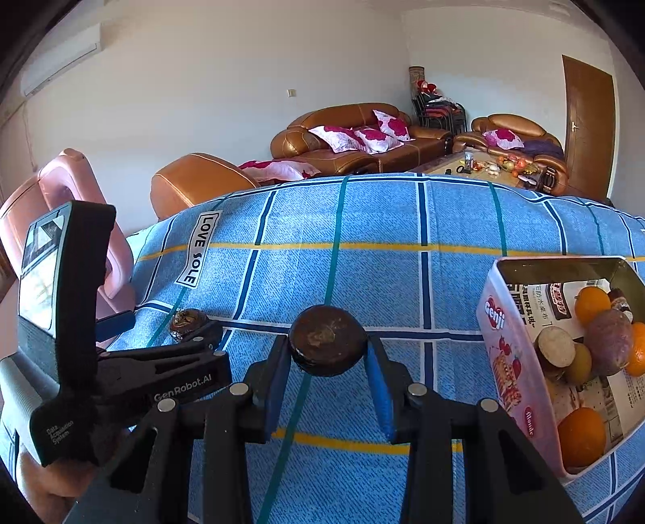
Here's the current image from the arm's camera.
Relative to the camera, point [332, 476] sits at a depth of 10.0 cm.
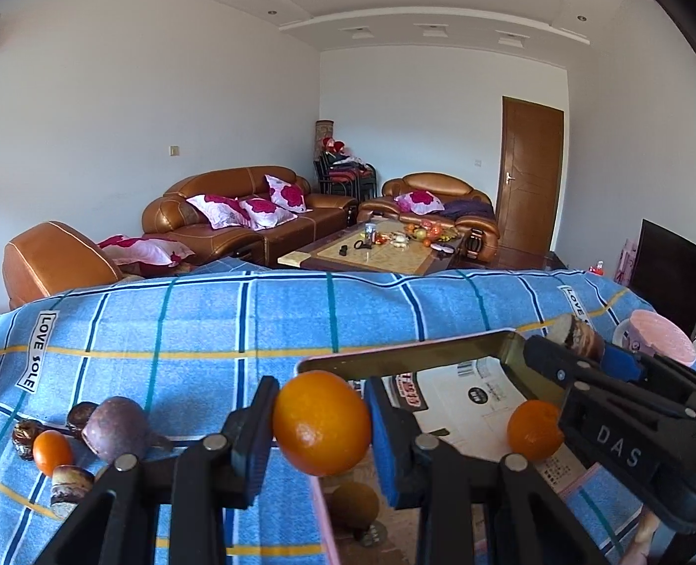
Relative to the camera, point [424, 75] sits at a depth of 340.7 cm.
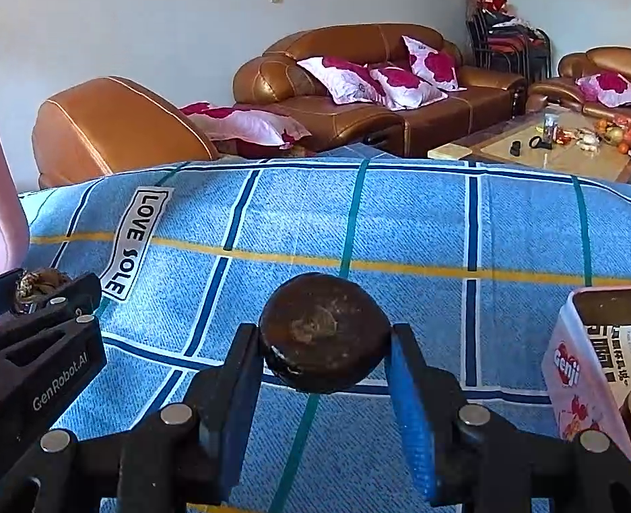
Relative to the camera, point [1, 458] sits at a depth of 7.0 cm.
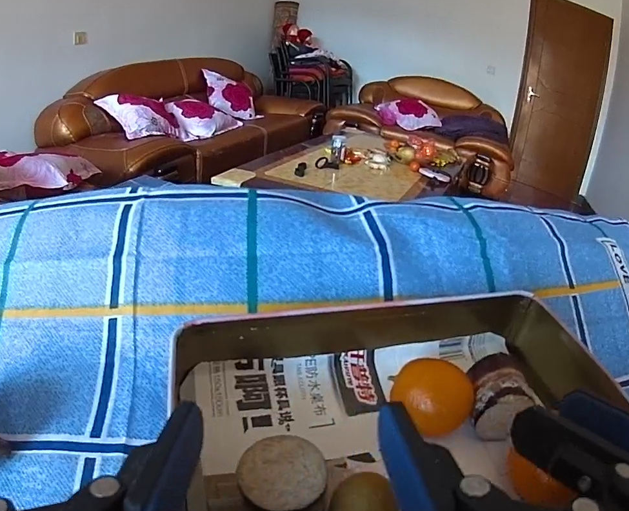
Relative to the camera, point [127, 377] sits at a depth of 17.9 cm.
